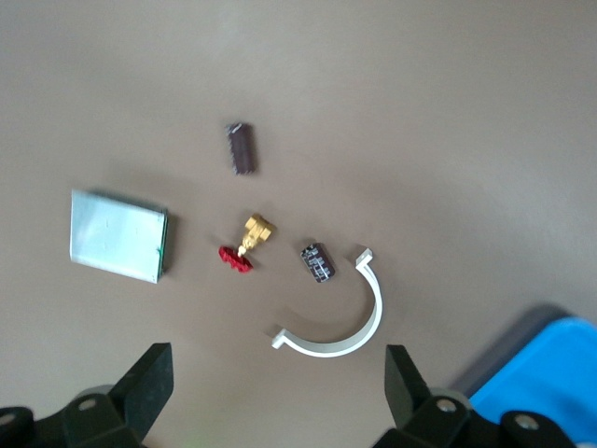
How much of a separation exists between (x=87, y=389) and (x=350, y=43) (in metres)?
0.683

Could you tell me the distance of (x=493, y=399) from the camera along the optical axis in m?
0.541

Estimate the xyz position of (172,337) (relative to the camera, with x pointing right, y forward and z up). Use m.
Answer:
(-0.205, 0.571, -0.173)

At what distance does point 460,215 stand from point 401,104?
0.161 meters

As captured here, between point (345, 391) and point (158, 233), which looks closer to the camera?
point (158, 233)

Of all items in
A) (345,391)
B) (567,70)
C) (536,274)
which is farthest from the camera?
(345,391)

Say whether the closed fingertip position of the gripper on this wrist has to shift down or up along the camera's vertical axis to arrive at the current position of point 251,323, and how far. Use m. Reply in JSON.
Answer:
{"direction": "down", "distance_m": 0.082}

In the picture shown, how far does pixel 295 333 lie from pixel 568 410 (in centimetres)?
42.0

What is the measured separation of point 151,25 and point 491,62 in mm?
407

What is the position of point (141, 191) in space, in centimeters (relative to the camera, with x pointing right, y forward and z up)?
(-22.4, 50.3, 5.0)

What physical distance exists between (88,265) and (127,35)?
33.1cm

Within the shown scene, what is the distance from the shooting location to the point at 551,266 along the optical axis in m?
0.475

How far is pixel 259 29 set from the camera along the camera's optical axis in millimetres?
427

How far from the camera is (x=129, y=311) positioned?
564 millimetres

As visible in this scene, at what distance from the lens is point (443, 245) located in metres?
0.482

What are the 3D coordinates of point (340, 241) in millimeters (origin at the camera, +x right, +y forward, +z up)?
(53, 495, -18)

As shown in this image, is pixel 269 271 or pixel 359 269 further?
pixel 269 271

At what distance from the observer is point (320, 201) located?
1.580 ft

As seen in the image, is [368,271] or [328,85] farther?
[368,271]

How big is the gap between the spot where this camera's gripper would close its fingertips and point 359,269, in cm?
32.4

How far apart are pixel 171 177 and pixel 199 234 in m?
0.087

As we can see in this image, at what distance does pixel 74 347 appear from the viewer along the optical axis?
59.7cm

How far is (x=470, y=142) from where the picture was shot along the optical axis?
44.0 cm

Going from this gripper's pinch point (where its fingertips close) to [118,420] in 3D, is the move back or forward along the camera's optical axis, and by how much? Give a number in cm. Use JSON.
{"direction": "back", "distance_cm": 6.9}

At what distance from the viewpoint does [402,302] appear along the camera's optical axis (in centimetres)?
51.3

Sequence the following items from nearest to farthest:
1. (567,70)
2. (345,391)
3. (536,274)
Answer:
(567,70) < (536,274) < (345,391)

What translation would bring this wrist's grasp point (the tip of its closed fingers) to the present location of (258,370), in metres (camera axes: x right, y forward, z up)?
(-0.057, 0.407, -0.163)
